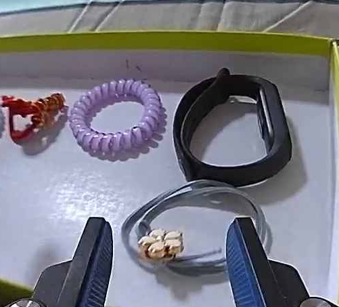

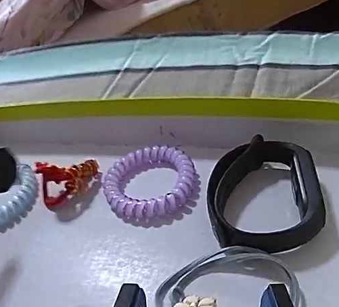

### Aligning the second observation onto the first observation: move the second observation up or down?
Up

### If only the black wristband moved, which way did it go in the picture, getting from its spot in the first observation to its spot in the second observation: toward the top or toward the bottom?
Toward the bottom

